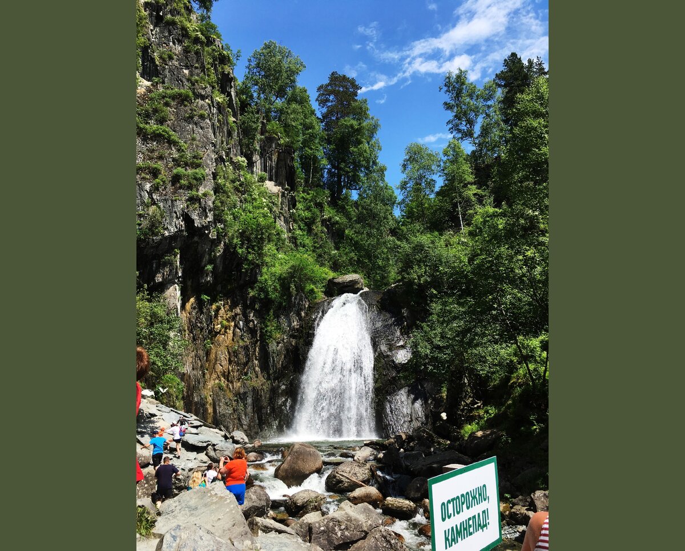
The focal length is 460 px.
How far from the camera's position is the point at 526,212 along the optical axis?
1525 cm

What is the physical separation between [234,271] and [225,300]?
181 cm

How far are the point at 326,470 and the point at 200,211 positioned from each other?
13.6 m

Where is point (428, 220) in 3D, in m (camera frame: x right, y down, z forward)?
(7.89, -5.01, 42.38)

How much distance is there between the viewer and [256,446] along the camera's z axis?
19.7 metres

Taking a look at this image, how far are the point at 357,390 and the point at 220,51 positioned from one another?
24906 mm

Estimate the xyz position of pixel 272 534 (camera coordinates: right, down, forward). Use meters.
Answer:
(-1.33, 4.92, 8.79)

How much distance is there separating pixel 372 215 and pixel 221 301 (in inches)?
763

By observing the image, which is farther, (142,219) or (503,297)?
(142,219)

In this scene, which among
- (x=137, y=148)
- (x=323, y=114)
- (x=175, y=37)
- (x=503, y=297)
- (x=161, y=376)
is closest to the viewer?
(x=503, y=297)

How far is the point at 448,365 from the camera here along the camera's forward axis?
19797 mm

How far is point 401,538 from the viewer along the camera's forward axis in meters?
10.5

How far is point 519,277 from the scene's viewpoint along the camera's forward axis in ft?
46.7

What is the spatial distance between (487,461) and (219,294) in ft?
81.0

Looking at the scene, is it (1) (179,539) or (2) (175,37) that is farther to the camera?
(2) (175,37)

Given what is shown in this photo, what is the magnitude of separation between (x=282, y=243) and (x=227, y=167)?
7017 mm

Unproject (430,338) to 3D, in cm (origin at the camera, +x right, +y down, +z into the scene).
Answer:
(410, 292, 2159)

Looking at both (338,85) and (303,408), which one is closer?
(303,408)

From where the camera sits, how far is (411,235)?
3612 centimetres

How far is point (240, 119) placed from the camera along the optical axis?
36.5 meters

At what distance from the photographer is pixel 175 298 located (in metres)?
22.0

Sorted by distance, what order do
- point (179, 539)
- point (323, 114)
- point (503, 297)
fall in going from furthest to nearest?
point (323, 114) > point (503, 297) > point (179, 539)

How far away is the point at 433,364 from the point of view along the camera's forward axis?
20.3m
